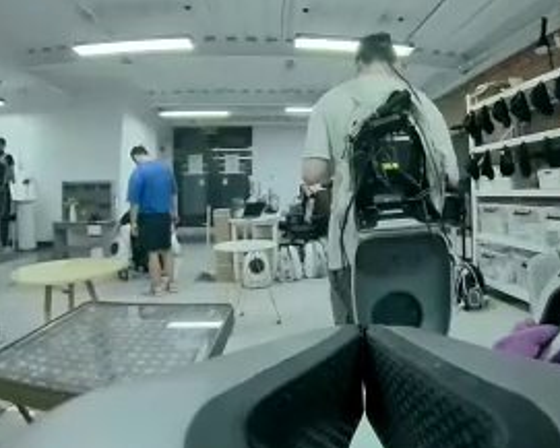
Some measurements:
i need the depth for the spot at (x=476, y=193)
8.7 feet from the camera.

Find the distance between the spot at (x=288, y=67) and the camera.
It's about 13.7 feet away.

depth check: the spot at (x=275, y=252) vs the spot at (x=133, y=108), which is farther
The spot at (x=133, y=108), I'd say.

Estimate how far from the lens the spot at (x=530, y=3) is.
Estimated at 6.4 feet.

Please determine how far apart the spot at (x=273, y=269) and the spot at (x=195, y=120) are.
10.1 feet or so.

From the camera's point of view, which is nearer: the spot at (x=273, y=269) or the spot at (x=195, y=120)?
The closer one is the spot at (x=273, y=269).

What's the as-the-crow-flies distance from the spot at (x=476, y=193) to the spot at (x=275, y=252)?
Straight line: 8.0 feet.

